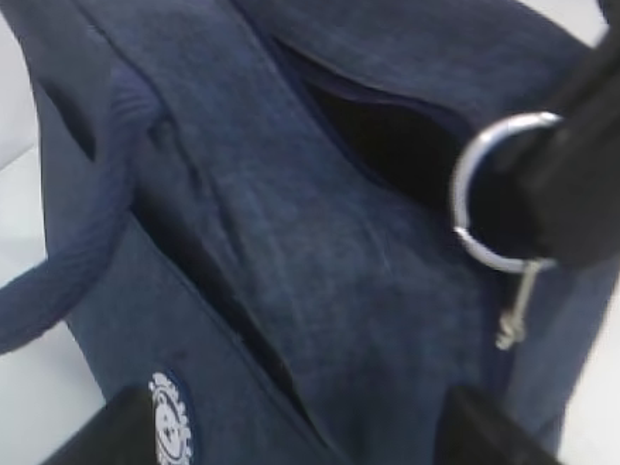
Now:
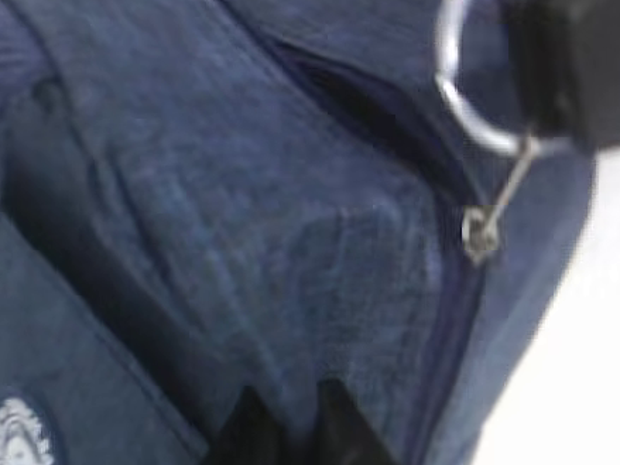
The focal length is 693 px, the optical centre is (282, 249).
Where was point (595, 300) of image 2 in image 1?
out of view
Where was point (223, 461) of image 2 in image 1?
on the gripper
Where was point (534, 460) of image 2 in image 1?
out of view
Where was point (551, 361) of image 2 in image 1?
out of view
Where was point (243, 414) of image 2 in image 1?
on the gripper
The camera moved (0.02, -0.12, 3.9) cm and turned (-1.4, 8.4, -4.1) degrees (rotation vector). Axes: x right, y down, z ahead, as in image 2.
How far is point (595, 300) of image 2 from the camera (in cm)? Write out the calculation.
Match in image 1: out of view, so can't triangulate
Depth by eye ≈ 33.4 cm
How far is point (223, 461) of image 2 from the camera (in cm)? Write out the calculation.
Match in image 1: it moves with the camera, so can't triangulate
Depth by eye ≈ 9.0 cm
